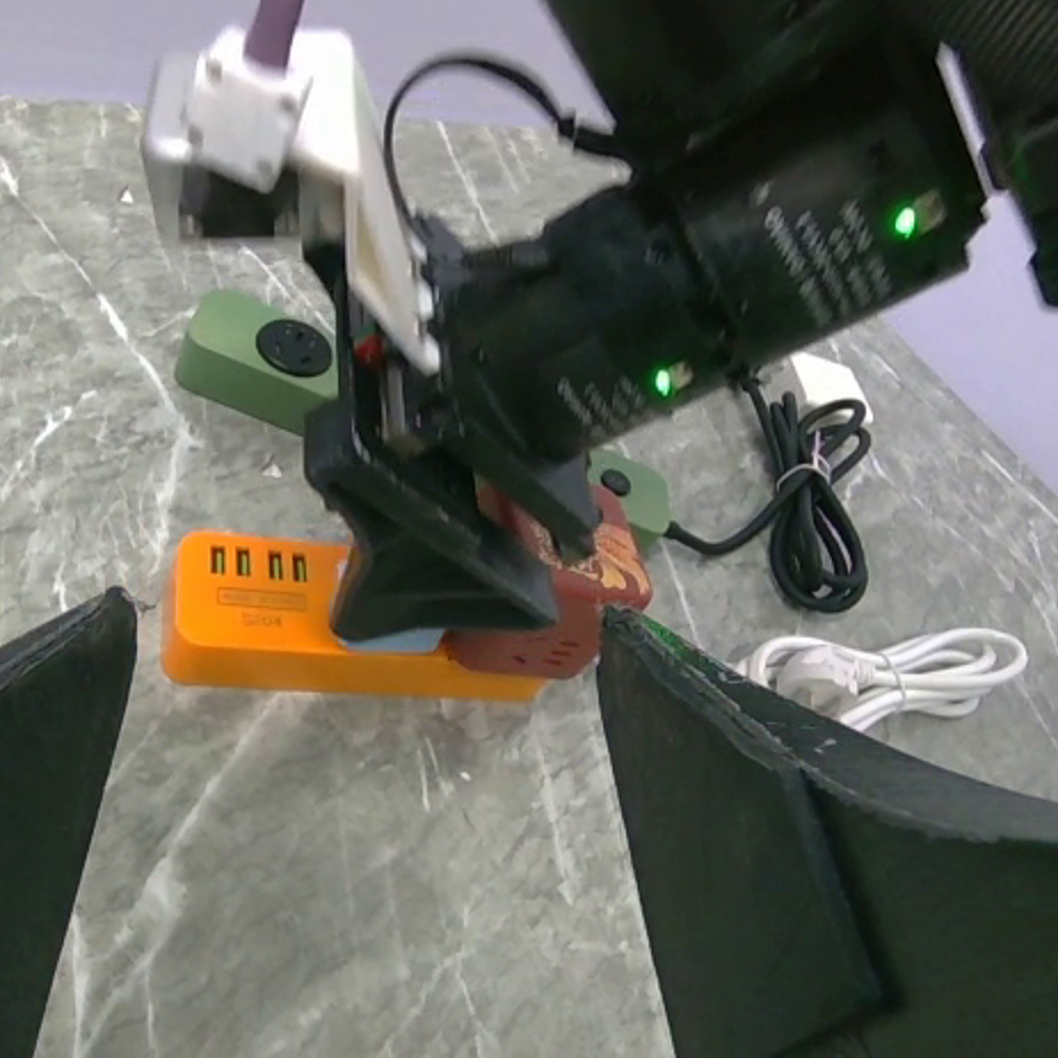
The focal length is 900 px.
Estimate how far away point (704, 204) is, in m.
0.190
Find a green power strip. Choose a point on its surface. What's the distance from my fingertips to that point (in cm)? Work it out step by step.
Where the fingertips would meet: at (363, 621), depth ≈ 14.9 cm
Green power strip: at (252, 359), depth ≈ 40.6 cm
Forward = object depth − fingertip depth = 40.6 − 14.9 = 25.7 cm
Right of the fingertips ≈ -6.1 cm
Down from the fingertips ≈ -8.8 cm
Total distance = √(forward² + right² + down²) = √(25.7² + (-6.1)² + (-8.8)²) = 27.8 cm
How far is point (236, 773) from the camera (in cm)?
31.7
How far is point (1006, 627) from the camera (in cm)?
54.4
